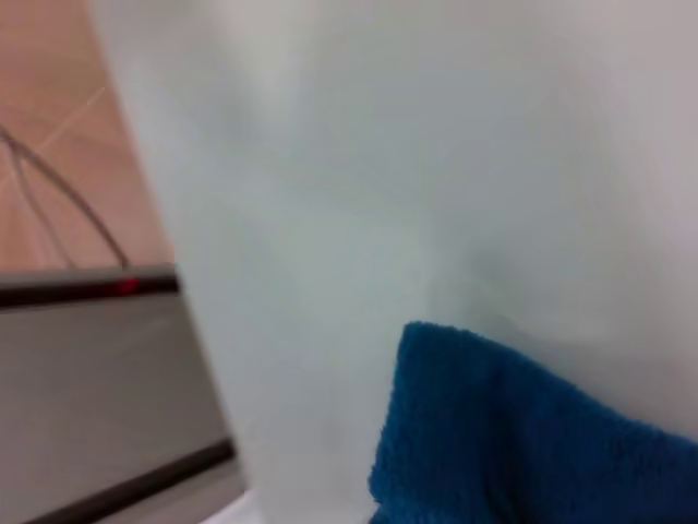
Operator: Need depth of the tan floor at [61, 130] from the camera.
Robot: 1513 millimetres.
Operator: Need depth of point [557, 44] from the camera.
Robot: 180 millimetres.
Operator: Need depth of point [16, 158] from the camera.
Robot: 1592 millimetres.
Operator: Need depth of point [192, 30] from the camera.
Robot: 240 millimetres.
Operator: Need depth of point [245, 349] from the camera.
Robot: 242 millimetres.
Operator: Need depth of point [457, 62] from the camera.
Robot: 195 millimetres.
